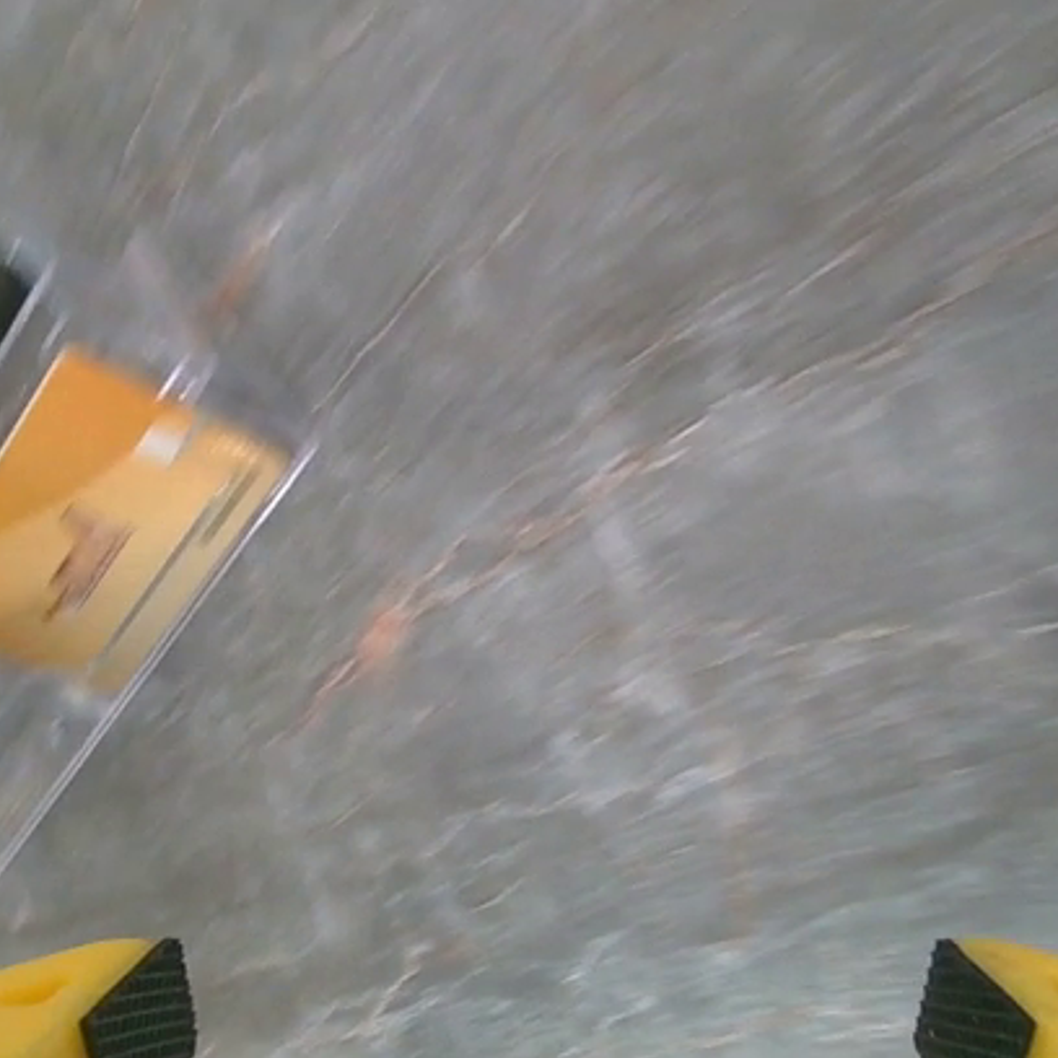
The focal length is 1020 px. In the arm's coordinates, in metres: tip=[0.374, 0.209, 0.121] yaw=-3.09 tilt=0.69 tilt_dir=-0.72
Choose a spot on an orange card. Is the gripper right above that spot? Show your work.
Orange card: at (86, 535)
Spot straight below the gripper: (845, 799)
Error right in the picture ≈ -0.168 m
Error up in the picture ≈ 0.052 m
Picture right, in the arm's axes = (cos(yaw), sin(yaw)) = (cos(-3.09), sin(-3.09)) = (-0.999, -0.052)
Picture up, in the arm's axes = (-sin(yaw), cos(yaw)) = (0.052, -0.999)
Move = error right · picture right + error up · picture up = -0.168 · (-0.999, -0.052) + 0.052 · (0.052, -0.999) = (0.171, -0.043) m
Target = tip + move = (0.374, 0.209) + (0.171, -0.043) = (0.545, 0.166) m
Distance to move = √(0.171² + (-0.043)²) = 0.176 m
Lined up (within 0.02 m)? 0.176 ≥ 0.02, so no
